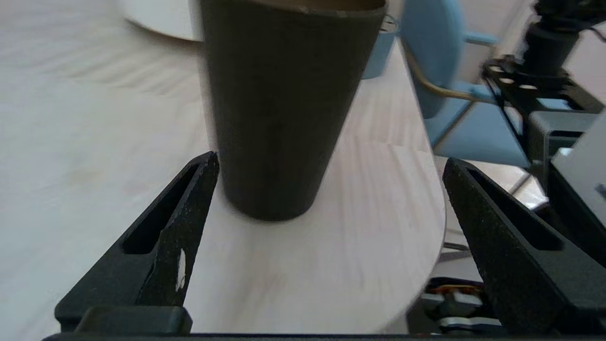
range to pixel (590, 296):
0.07m
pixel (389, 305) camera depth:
0.16m
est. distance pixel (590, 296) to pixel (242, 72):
0.12m
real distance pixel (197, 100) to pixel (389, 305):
0.23m
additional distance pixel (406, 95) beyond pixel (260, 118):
0.22m
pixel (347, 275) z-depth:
0.16m
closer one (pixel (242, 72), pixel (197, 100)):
Pixel (242, 72)
